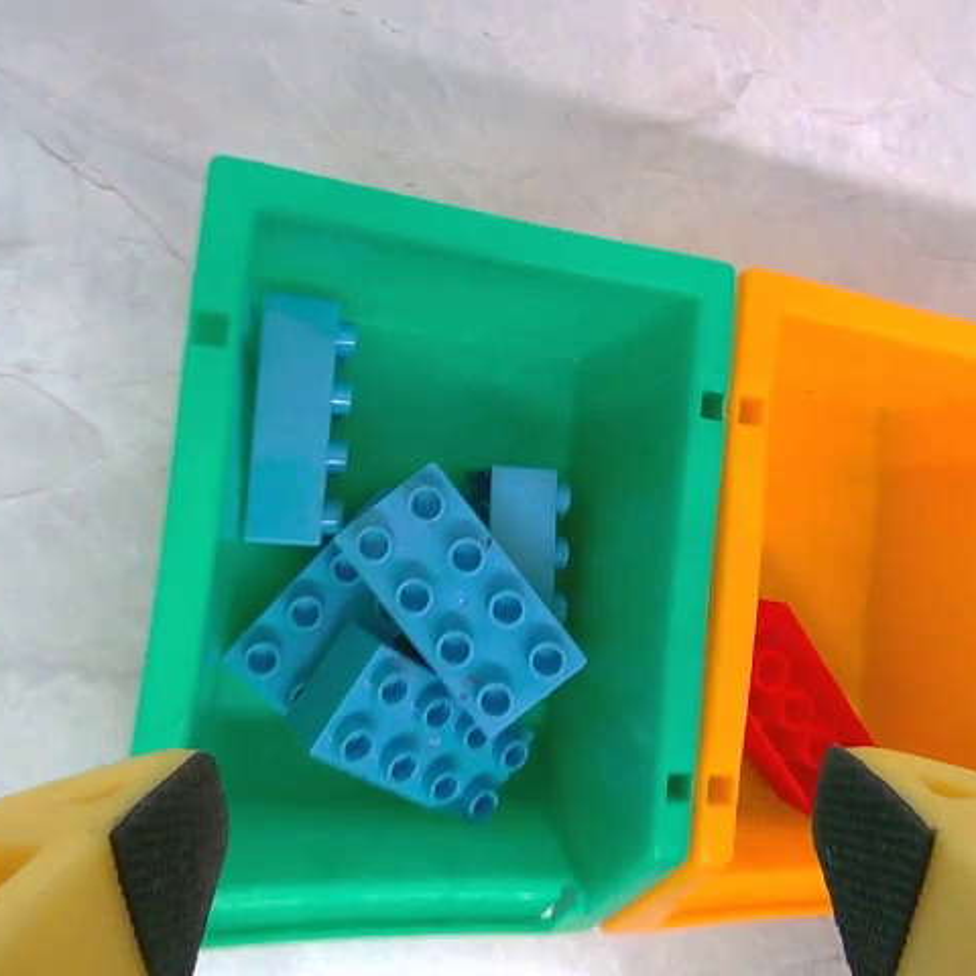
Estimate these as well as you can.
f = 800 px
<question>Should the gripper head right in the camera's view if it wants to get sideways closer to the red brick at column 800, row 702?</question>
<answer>yes</answer>
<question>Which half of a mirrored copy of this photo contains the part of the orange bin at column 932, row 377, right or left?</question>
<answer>left</answer>
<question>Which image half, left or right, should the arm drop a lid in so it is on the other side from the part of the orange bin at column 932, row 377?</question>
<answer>left</answer>
